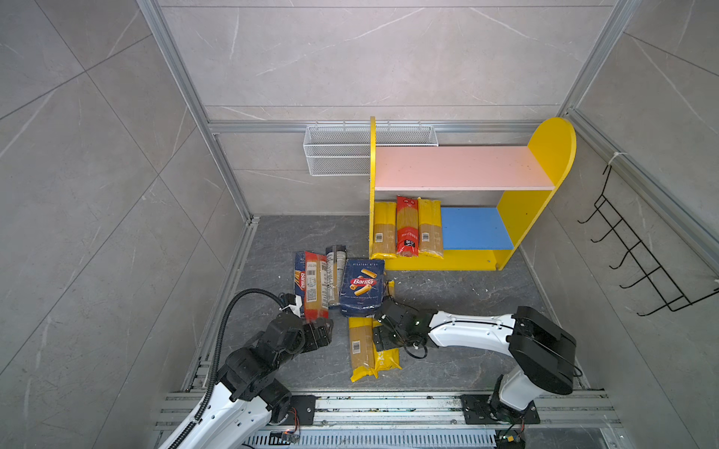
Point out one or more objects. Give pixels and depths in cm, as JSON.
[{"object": "yellow spaghetti pack top", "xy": [384, 214], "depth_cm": 99.7}, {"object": "aluminium base rail", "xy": [300, 419], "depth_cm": 73.3}]
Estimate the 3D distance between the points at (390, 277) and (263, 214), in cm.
65.8
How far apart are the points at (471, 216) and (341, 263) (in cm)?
52.0
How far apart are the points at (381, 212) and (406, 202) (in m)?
0.106
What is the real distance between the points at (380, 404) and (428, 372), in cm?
17.1
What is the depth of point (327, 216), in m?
1.228
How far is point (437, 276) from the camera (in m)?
1.036
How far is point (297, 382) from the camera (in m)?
0.801
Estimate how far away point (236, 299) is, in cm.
55.9
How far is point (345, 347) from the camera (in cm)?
86.3
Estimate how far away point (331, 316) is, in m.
0.932
